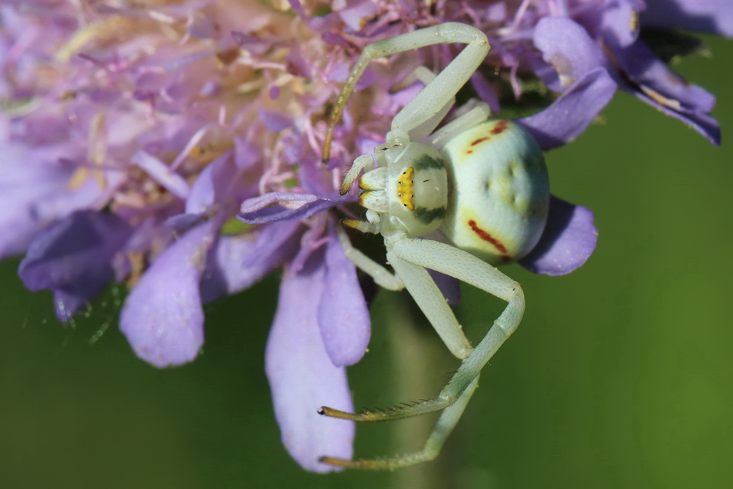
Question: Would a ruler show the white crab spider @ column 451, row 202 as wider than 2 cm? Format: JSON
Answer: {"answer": false}

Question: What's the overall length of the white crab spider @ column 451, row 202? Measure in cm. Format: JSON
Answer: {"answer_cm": 2.1}

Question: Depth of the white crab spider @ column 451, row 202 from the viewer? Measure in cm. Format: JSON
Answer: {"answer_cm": 6.0}

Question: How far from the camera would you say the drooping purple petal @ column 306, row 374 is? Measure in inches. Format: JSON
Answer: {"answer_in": 2.5}

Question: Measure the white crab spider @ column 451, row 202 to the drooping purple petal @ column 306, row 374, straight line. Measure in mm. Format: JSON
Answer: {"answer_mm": 12}

